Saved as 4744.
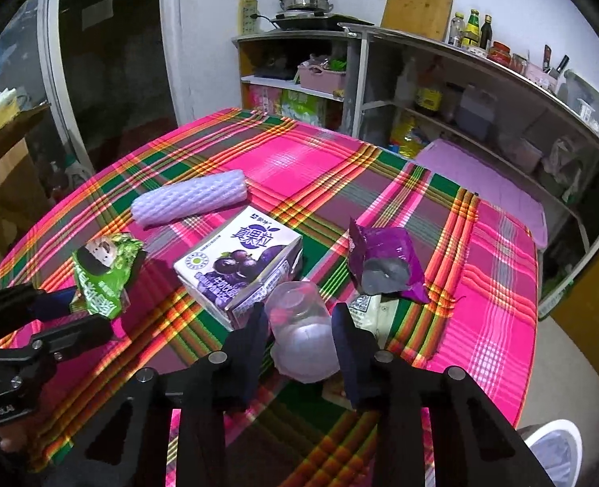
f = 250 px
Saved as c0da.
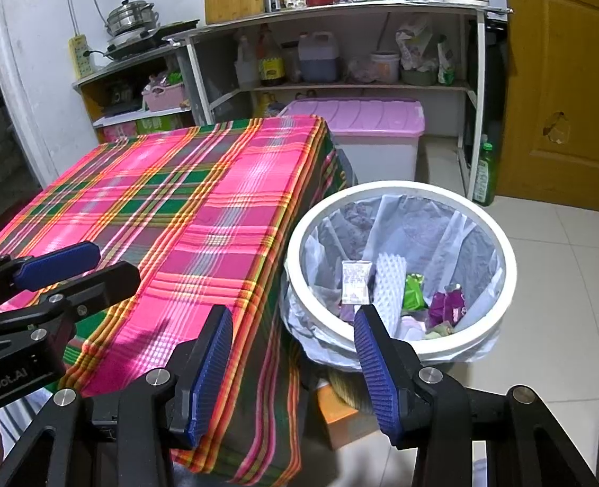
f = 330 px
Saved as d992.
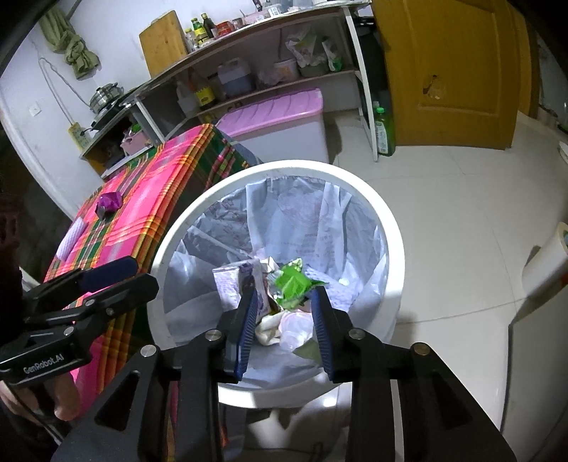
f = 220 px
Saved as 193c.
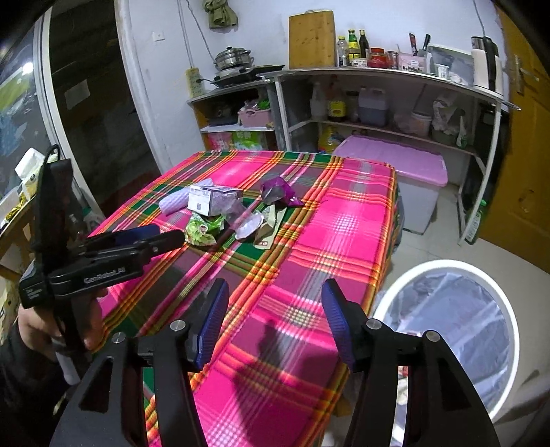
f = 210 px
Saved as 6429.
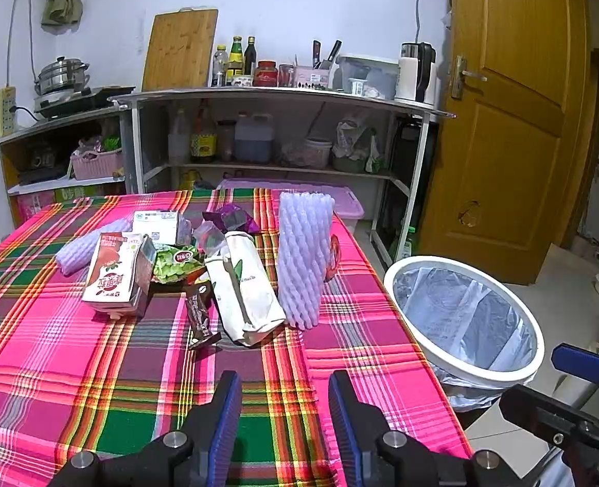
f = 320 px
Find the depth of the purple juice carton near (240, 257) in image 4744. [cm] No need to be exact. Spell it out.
fifteen centimetres
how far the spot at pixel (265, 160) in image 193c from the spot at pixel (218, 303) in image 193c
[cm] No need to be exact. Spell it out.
forty-three centimetres
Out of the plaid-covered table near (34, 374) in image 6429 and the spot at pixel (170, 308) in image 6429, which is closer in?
the plaid-covered table near (34, 374) in image 6429
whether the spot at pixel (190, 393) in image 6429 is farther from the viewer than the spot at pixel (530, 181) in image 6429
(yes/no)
no
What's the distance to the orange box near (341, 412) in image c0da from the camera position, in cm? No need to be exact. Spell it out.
forty-five centimetres
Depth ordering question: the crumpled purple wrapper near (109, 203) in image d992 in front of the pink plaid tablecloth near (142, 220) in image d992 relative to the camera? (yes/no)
no
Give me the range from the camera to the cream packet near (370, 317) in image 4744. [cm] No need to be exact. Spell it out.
fourteen centimetres
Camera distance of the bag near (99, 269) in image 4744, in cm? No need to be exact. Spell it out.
eleven centimetres
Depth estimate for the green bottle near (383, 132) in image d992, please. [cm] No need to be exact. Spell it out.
eighty-one centimetres
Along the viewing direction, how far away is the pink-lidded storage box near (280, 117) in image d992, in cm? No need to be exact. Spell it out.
seventy-five centimetres
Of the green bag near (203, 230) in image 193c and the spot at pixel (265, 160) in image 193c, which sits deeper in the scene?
the spot at pixel (265, 160) in image 193c
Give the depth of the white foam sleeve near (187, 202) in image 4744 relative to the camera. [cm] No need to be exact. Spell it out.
twenty centimetres
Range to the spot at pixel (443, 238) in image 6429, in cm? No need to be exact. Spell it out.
one hundred thirty-one centimetres
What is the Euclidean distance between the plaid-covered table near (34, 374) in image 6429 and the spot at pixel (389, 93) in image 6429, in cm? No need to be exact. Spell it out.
one hundred thirty-one centimetres
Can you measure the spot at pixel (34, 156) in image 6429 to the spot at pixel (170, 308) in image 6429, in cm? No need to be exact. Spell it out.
one hundred forty centimetres
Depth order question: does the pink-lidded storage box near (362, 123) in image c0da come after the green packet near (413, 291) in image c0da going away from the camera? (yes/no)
yes
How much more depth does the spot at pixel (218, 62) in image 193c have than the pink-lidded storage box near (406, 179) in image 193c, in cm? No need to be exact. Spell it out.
forty-four centimetres
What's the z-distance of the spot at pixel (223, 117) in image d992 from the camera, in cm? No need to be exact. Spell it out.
one hundred one centimetres
